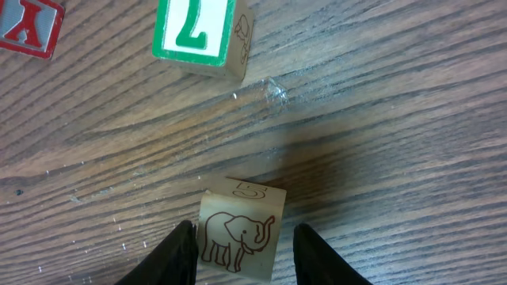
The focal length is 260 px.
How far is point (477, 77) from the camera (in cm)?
10.3
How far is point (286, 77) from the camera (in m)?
0.117
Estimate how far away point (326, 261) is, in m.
0.066
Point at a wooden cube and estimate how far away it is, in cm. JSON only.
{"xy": [242, 205], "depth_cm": 8.8}
